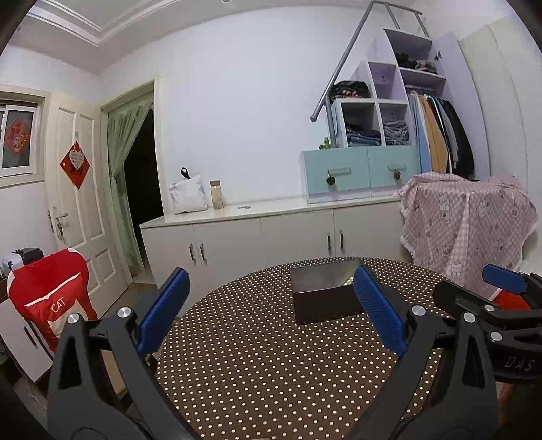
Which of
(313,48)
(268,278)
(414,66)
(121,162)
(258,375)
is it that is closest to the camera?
(258,375)

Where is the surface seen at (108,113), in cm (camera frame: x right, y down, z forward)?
(-184.6, -108.4, 163.9)

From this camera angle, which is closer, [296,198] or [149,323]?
[149,323]

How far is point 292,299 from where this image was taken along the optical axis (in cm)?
38.8

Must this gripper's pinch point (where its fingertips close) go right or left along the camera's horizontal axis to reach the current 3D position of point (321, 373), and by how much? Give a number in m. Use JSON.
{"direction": "right", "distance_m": 0.062}

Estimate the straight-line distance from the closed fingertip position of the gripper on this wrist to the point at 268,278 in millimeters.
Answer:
382

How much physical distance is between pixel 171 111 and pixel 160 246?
43.25 inches

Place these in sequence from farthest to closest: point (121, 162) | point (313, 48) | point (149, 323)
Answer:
point (121, 162) > point (313, 48) > point (149, 323)

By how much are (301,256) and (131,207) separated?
2.067 meters

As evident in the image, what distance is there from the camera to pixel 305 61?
1.317m

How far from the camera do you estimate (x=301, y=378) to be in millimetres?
197

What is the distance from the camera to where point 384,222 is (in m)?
1.005

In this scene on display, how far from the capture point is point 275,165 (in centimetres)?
145.5

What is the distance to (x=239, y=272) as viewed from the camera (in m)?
1.103

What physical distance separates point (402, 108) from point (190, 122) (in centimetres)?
153.2

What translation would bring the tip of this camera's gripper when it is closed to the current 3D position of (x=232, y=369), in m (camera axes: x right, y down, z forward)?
(-0.054, 0.181, 0.090)

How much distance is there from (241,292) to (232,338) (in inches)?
5.91

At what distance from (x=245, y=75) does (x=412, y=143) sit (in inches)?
50.43

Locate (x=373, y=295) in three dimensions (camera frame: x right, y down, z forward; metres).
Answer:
(0.047, 0.040, 0.083)

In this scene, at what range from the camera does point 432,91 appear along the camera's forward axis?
1.065m

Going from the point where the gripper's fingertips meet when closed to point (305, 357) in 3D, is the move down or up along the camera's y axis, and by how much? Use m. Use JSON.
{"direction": "down", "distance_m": 0.168}

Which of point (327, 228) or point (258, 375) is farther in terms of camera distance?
point (327, 228)

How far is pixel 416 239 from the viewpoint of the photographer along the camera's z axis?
0.932 meters

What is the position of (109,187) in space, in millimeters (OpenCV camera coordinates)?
(-1727, -238, 1735)

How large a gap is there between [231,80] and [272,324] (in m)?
1.633

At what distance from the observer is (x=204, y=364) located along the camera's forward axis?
0.227 m

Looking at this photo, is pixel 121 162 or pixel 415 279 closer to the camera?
pixel 415 279
